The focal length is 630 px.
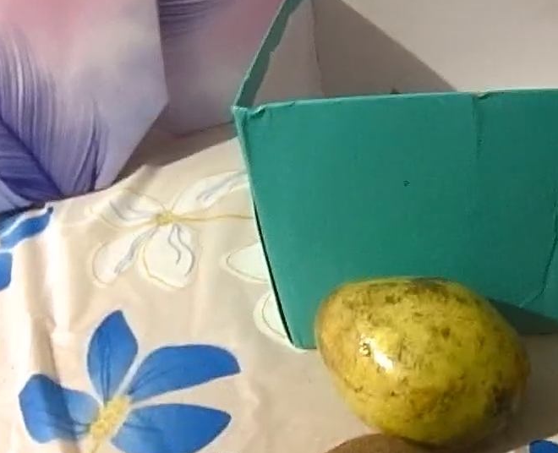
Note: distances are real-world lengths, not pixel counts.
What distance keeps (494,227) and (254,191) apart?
8.3 centimetres

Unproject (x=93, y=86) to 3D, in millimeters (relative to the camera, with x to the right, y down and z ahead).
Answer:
(-121, -91, 389)

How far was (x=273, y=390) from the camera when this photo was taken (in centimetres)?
24.2

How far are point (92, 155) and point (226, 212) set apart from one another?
0.113 metres

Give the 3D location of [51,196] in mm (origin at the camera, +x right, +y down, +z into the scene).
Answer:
(-154, -23, 409)

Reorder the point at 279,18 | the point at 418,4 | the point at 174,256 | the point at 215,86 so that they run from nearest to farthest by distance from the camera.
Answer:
the point at 279,18 < the point at 174,256 < the point at 418,4 < the point at 215,86

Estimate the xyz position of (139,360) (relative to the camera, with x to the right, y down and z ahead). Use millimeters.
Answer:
(-63, 58, 272)

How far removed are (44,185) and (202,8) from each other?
157 mm

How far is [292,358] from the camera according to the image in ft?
0.834

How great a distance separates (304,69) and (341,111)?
6.30 inches

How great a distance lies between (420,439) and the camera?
17.8 centimetres

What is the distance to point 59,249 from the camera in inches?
14.22

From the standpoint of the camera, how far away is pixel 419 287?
191mm

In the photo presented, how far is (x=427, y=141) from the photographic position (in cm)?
19.3

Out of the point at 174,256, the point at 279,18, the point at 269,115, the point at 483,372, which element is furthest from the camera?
the point at 174,256

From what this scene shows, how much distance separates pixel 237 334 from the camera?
0.894 feet

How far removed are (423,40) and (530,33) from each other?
0.220ft

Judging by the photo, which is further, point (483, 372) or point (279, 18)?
point (279, 18)

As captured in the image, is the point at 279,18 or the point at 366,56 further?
the point at 366,56

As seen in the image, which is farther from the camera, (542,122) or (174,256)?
(174,256)

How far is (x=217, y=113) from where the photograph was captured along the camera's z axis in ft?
1.486

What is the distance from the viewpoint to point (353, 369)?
0.184m

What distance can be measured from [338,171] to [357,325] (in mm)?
51
